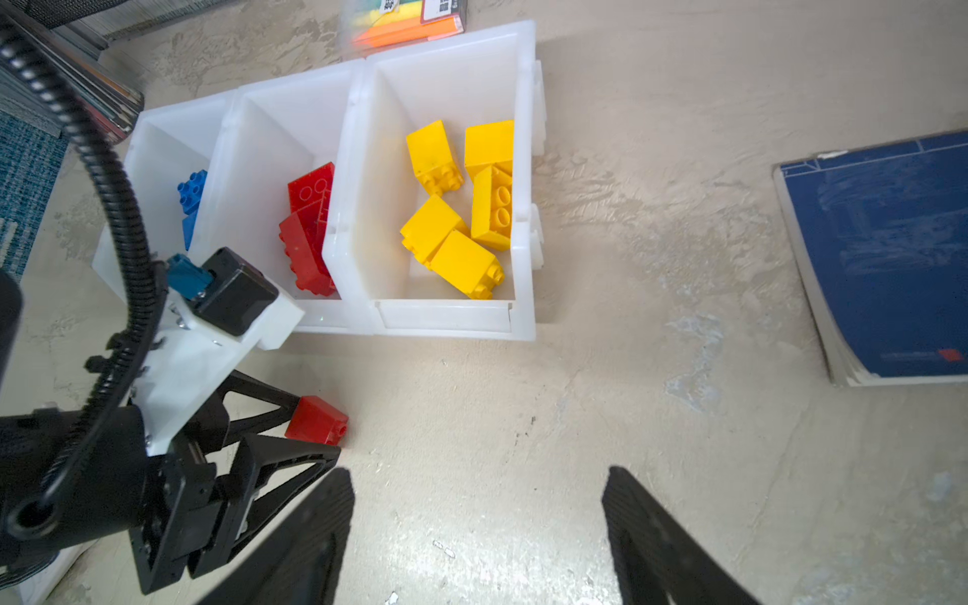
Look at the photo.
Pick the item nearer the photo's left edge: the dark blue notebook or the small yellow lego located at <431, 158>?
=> The small yellow lego.
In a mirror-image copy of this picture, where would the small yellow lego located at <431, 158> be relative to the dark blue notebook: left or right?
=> Right.
